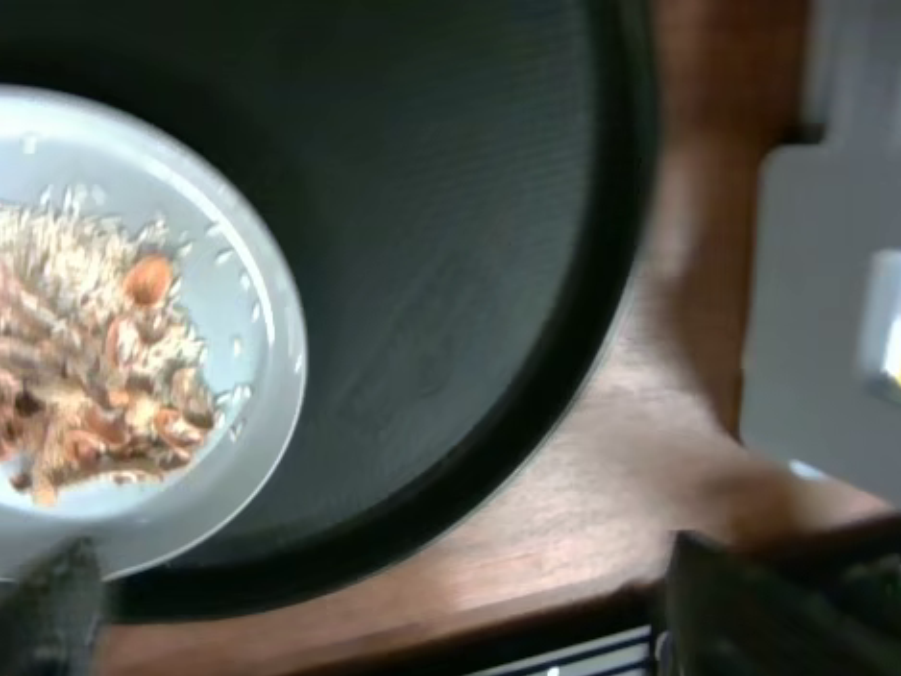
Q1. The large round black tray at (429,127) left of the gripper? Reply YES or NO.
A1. NO

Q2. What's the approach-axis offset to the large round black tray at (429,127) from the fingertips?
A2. It's 18 centimetres.

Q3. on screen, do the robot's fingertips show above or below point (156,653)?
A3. In the frame, the robot's fingertips are above point (156,653).

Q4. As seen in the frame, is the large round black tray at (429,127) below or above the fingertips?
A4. In the frame, the large round black tray at (429,127) is above the fingertips.

